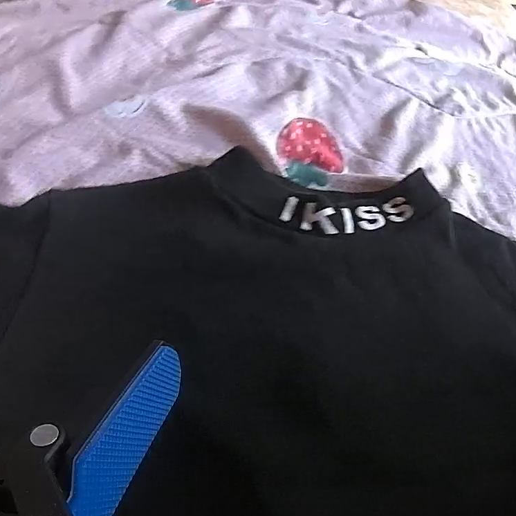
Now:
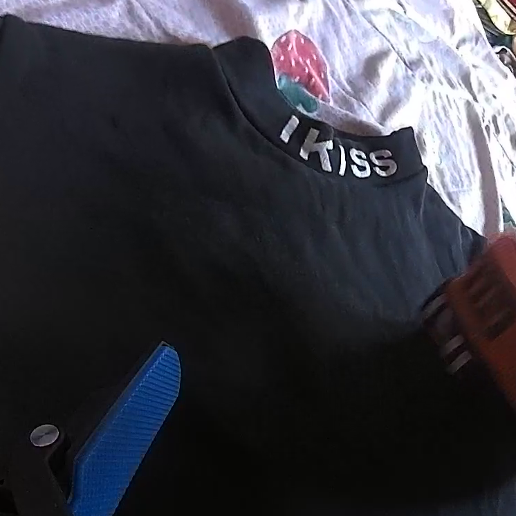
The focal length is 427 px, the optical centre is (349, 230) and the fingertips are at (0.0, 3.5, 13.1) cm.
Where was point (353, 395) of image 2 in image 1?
[375, 420]
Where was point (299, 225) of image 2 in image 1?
[306, 287]
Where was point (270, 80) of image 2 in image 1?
[264, 174]
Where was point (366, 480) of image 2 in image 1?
[392, 497]
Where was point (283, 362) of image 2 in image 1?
[296, 398]
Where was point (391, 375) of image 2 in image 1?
[421, 399]
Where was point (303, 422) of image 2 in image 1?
[319, 446]
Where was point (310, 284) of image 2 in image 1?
[320, 332]
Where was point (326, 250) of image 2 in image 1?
[336, 301]
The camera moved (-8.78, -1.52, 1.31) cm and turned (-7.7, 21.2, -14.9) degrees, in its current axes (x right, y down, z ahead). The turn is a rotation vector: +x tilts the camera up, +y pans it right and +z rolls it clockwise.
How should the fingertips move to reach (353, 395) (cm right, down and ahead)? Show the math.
Match in image 1: (375, 420)
Lens distortion: large, but it mostly cancels out here
With the camera's turn undone = (375, 420) rotated by (7.7, -21.2, 14.9) degrees = (172, 344)
Parallax in x = 172 − 353 = -181 px
Pixels from centre = 172 − 349 = -177 px
Depth = (focal length × move right − pixels from centre × move ahead) / parallax = (427 × (-8.78) − (-177) × 1.31) / (-181) = (-3749.06 − (-231.87)) / (-181) = -3517.19 / (-181) = 19.4 cm
Right of the camera ≈ 0.2 cm
Down from the camera ≈ 7.9 cm
From the fingertips = (right, down, depth) − fingertips = (0.2, 7.9, 19.4) − (0.0, 3.5, 13.1) = (0.2, 4.4, 6.3) cm
Would closing now pinch that exact spot? no
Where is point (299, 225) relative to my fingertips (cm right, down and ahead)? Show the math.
Match in image 1: (306, 287)
Lens distortion: small
With the camera's turn undone = (306, 287) rotated by (7.7, -21.2, 14.9) degrees = (127, 196)
Parallax in x = 127 − 299 = -172 px
Pixels from centre = 127 − 349 = -222 px
Depth = (focal length × move right − pixels from centre × move ahead) / parallax = (427 × (-8.78) − (-222) × 1.31) / (-172) = (-3749.06 − (-290.82)) / (-172) = -3458.24 / (-172) = 20.1 cm
Right of the camera = (x − centre x) × depth / focal length = (299 − 349) × 20.1 / 427 = -2.4 cm
Down from the camera = (y − centre y) × depth / focal length = (225 − 230) × 20.1 / 427 = -0.2 cm
From the fingertips = (right, down, depth) − fingertips = (-2.4, -0.2, 20.1) − (0.0, 3.5, 13.1) = (-2.4, -3.7, 7.0) cm
Would closing now pinch that exact spot? no
